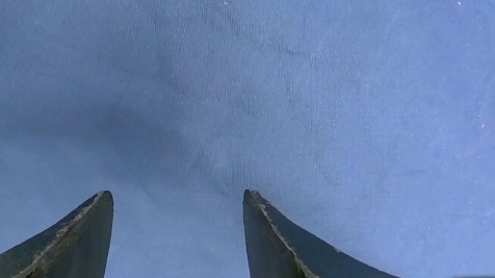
Q: you're the gripper. is the cloth @ column 306, row 41 less than 0.044 meters from your fingertips?
A: no
